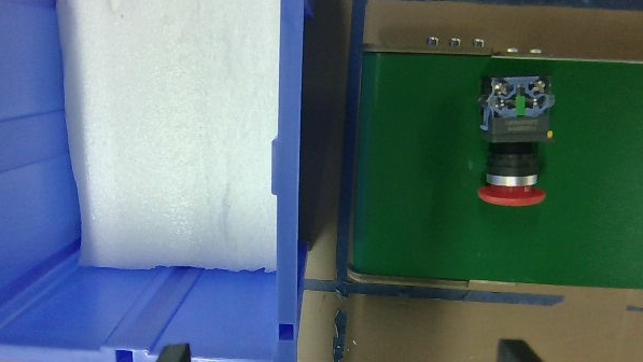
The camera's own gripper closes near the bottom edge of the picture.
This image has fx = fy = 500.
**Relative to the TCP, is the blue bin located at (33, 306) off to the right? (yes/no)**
no

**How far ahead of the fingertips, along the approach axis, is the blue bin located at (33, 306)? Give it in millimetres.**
about 175 millimetres

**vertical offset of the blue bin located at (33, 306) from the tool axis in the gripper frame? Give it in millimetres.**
down: 53 millimetres

